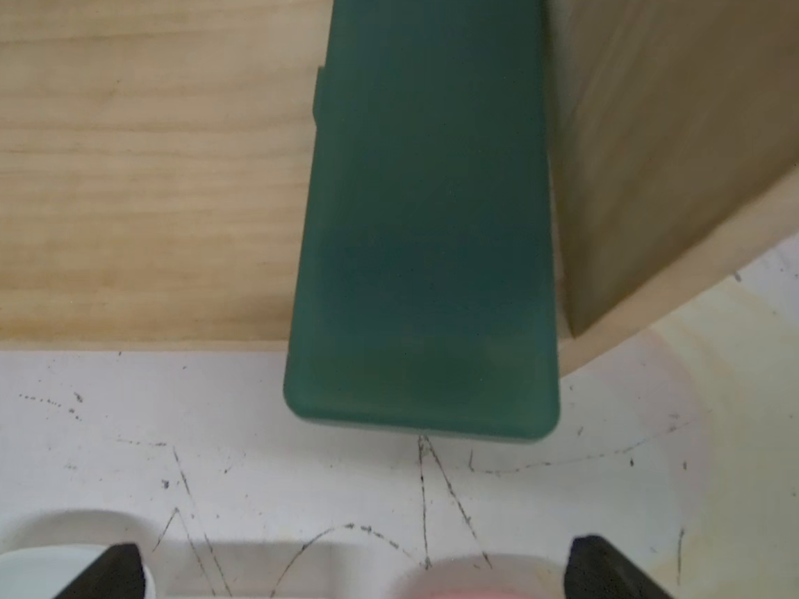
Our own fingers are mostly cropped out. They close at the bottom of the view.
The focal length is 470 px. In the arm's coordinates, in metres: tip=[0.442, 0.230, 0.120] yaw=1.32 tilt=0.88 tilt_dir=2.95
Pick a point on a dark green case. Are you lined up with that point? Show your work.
Dark green case: at (424, 309)
Spot straight below the gripper: (371, 543)
Error right in the image ≈ 0.019 m
Error up in the image ≈ 0.056 m
Image right, in the arm's axes = (cos(yaw), sin(yaw)) = (cos(1.32), sin(1.32)) = (0.248, 0.969)
Image up, in the arm's axes = (-sin(yaw), cos(yaw)) = (-0.969, 0.248)
Move = error right × image right + error up × image up = 0.019 × (0.248, 0.969) + 0.056 × (-0.969, 0.248) = (-0.050, 0.032) m
Goal = tip + move = (0.442, 0.230) + (-0.050, 0.032) = (0.392, 0.262) m
Distance to move = √((-0.050)² + 0.032²) = 0.059 m
Lined up (within 0.02 m)? 0.059 ≥ 0.02, so no
